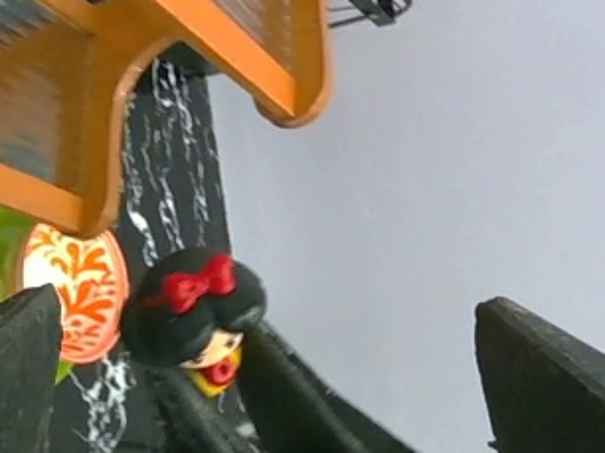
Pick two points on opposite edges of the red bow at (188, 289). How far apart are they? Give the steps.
Real size ≈ 1.9 cm
Endpoints: (161, 300), (233, 272)
Size in pixels = √((233 − 161)² + (300 − 272)²) = 77 px
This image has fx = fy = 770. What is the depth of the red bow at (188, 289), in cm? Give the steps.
Depth = focal length × real size ÷ size in pixels = 770 × 1.9 ÷ 77 = 19.0 cm
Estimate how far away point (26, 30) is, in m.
0.43
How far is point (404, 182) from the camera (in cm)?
89.6
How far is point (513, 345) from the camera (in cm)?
12.1
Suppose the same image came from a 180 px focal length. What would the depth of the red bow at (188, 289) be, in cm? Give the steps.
Depth = focal length × real size ÷ size in pixels = 180 × 1.9 ÷ 77 = 4.4 cm
